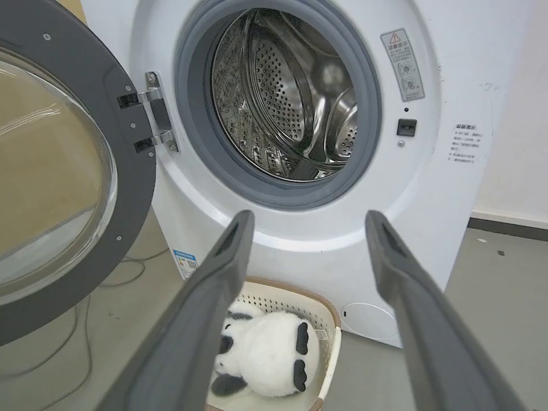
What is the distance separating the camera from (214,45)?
0.44 meters

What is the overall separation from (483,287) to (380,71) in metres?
0.66

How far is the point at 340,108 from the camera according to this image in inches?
28.72

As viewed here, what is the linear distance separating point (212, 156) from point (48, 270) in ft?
0.96

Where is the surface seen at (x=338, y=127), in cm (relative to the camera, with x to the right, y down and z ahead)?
(17.8, -21.6, 76.2)

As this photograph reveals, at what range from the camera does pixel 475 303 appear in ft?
2.09

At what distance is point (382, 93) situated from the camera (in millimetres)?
337

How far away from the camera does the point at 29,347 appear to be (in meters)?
0.70

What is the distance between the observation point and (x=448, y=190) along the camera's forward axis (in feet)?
1.12

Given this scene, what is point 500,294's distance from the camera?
2.118 ft

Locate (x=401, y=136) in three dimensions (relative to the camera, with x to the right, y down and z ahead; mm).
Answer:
(167, -90, 352)

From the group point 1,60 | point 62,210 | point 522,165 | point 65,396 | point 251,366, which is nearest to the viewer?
point 1,60

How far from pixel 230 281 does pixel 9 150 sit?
1.394ft

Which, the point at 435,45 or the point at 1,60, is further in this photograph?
the point at 1,60

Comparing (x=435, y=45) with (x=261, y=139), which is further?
(x=261, y=139)

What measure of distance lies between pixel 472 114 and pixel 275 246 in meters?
0.38

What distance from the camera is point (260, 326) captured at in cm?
53.2

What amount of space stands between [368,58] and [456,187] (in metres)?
0.20

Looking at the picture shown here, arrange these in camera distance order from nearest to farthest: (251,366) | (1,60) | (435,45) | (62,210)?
(435,45)
(1,60)
(62,210)
(251,366)

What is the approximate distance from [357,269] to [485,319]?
1.308ft

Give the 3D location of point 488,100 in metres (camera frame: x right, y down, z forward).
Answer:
(0.230, -0.113, 0.273)

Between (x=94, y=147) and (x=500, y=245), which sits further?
(x=500, y=245)

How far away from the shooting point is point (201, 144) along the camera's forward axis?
519mm
